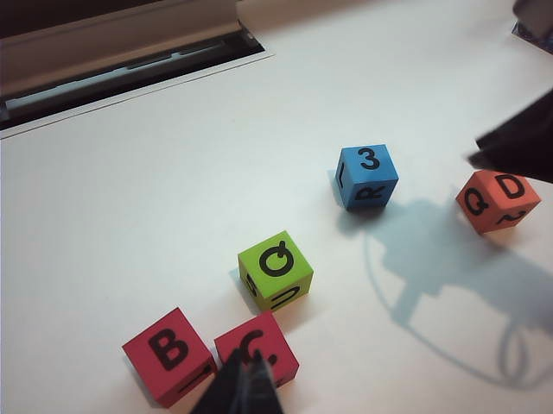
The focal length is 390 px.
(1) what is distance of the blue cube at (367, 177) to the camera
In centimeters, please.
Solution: 41.3 cm
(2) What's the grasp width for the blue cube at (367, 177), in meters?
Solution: 0.071 m
